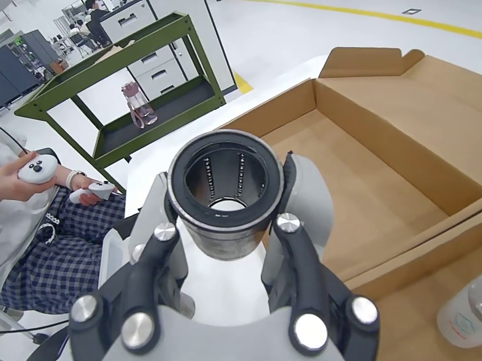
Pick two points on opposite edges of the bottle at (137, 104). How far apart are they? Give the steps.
Real size ≈ 20.6 cm
Edges: (126, 85), (148, 124)
Size in pixels = √((148 − 126)² + (124 − 85)²) = 45 px
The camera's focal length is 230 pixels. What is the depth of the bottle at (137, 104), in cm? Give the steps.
Depth = focal length × real size / size in pixels = 230 × 20.6 / 45 = 105.3 cm
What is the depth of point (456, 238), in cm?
18.3
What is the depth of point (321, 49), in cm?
193.8
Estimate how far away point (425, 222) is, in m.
0.253
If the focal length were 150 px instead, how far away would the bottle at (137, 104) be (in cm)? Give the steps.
Depth = focal length × real size / size in pixels = 150 × 20.6 / 45 = 68.7 cm
